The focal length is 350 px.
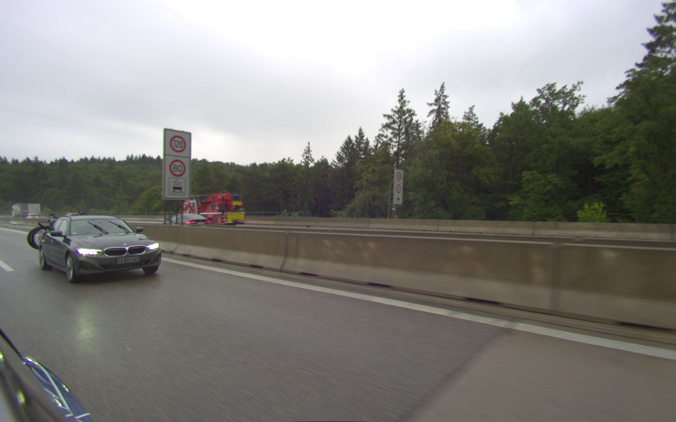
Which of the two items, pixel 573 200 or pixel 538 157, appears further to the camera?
pixel 573 200

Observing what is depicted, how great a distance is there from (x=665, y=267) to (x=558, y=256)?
3.77 ft

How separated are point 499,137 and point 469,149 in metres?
4.62

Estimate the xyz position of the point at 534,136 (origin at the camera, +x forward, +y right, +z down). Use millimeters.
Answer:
(48455, 27915, -9861)

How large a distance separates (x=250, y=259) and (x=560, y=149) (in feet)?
153

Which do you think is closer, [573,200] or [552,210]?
[552,210]

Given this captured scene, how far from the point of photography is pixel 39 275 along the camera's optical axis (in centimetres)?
899

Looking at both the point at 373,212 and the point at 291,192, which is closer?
the point at 373,212

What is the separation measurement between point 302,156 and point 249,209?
126 feet

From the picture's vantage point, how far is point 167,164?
14.8 metres

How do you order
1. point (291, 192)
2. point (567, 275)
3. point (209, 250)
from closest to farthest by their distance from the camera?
point (567, 275) < point (209, 250) < point (291, 192)

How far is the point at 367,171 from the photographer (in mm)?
69702

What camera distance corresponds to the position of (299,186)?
74.2 meters

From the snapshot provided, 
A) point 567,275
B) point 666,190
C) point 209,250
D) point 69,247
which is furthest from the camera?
point 666,190

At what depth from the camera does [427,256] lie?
21.4 feet

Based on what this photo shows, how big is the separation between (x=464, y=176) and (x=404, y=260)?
58.7m

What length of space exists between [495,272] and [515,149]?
59.0m

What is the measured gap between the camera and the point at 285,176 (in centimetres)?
6956

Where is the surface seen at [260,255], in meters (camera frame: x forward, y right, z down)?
(9.69, -1.99, 1.24)

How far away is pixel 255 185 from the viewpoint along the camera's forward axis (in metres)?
71.7

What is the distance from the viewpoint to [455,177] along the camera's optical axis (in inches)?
2287

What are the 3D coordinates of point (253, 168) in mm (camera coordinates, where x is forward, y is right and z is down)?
(74118, -16664, -8435)

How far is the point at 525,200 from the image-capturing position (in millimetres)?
53415
